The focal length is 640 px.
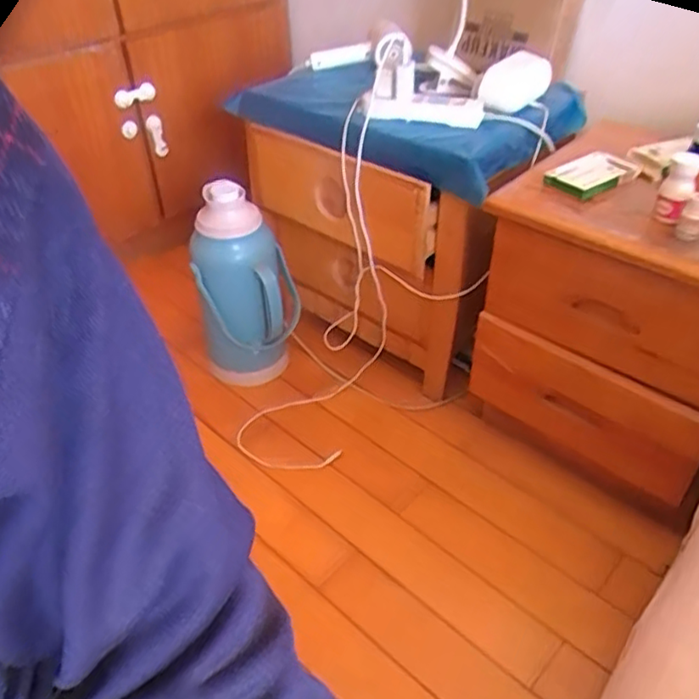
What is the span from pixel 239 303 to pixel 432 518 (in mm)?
519

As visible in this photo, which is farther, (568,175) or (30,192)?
(568,175)

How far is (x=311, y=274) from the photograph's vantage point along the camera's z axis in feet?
4.222

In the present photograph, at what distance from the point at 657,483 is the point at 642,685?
474 millimetres

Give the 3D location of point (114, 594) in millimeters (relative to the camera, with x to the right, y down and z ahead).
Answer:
(-100, 104, 272)

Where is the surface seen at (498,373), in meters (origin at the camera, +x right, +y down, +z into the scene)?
(0.248, 0.040, 1.066)

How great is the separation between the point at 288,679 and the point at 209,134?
4.543ft

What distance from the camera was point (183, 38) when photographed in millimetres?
1446

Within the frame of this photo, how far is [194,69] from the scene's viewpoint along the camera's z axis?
1.459 m

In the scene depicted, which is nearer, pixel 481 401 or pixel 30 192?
pixel 30 192

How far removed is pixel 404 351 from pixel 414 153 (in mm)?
355

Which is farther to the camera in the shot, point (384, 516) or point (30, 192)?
point (384, 516)

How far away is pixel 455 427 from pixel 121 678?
3.026ft

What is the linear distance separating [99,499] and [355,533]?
31.66 inches

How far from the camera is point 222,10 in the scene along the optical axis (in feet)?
4.657

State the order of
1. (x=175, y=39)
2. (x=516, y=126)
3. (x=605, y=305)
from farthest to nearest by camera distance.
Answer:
(x=175, y=39)
(x=516, y=126)
(x=605, y=305)

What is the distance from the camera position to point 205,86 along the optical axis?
4.841ft

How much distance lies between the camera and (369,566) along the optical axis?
0.970m

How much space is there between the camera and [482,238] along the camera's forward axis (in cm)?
95.3

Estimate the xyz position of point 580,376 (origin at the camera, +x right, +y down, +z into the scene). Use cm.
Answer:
(33.6, 3.9, 93.2)

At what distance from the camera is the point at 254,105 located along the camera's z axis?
1.143 meters

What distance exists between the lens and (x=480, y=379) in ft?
3.650

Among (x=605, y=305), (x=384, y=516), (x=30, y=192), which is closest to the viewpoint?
(x=30, y=192)
